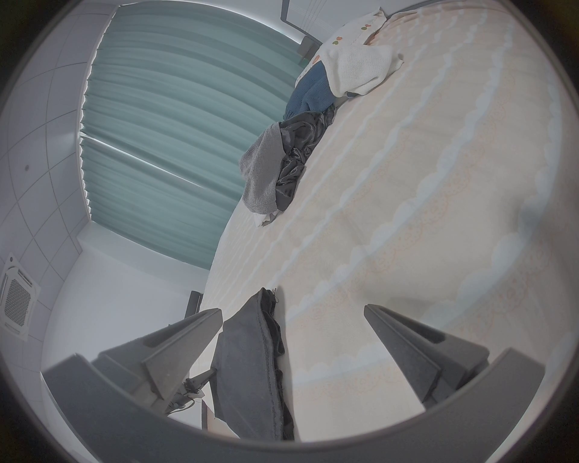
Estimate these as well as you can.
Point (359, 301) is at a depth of 4.7 inches.
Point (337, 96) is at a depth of 10.0 inches.
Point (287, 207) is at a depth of 12.9 inches.
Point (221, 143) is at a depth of 52.4 inches.
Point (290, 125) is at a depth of 12.2 inches.
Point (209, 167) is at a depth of 58.1 inches.
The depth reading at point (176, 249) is 88.3 inches.
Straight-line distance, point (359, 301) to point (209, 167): 70.5 inches.
